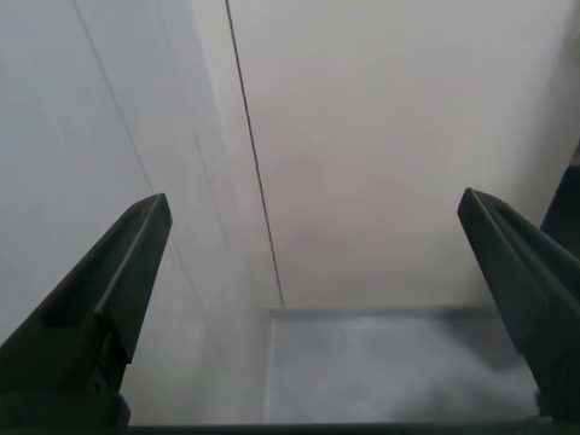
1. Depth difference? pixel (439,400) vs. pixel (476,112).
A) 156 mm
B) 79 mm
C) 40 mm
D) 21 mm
A) 156 mm
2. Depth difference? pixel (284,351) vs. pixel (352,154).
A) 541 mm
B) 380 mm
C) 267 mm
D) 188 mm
D) 188 mm
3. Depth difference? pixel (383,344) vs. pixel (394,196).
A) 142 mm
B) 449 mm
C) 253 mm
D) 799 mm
A) 142 mm
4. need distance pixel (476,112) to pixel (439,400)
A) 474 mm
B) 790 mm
A) 474 mm
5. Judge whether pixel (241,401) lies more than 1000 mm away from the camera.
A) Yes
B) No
B) No
